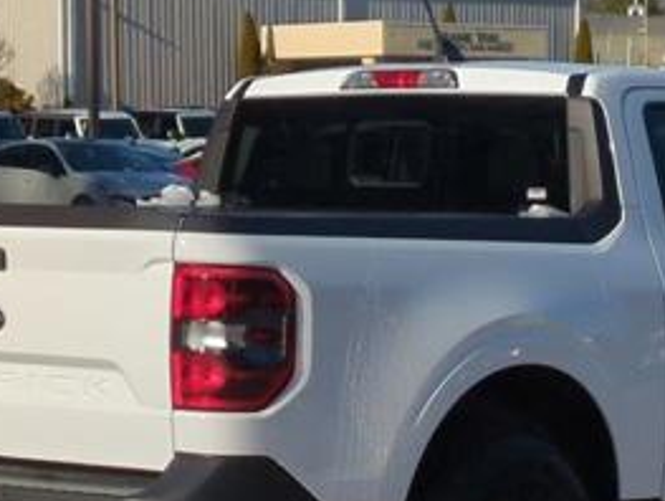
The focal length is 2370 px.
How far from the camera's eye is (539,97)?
7.90 metres

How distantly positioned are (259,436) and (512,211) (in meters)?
1.89

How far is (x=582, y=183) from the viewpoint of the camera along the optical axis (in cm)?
765

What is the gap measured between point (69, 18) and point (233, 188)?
62.4m

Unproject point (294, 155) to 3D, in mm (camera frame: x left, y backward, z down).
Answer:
(135, -8547, -339)

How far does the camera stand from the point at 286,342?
6493 mm

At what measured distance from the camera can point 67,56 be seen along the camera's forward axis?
70.5 m

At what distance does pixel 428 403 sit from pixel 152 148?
31.1m

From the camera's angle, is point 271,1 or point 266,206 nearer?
point 266,206

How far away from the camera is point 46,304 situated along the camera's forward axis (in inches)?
268

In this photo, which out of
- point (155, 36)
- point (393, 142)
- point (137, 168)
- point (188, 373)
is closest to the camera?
point (188, 373)

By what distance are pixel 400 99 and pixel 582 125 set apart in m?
0.82

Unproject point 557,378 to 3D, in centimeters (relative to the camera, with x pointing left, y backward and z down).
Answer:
(-69, -727, 39)

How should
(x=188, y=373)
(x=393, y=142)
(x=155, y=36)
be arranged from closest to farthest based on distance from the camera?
1. (x=188, y=373)
2. (x=393, y=142)
3. (x=155, y=36)

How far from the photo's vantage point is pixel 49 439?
6.80m

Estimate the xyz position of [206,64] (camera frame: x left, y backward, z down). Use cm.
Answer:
(378, -7186, -556)

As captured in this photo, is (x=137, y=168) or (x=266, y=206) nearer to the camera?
(x=266, y=206)

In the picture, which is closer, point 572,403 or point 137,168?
point 572,403

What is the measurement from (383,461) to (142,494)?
0.70m

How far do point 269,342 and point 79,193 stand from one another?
2569cm

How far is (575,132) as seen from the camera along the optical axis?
25.3 feet

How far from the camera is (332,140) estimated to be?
8463mm

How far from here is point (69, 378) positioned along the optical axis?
6759mm
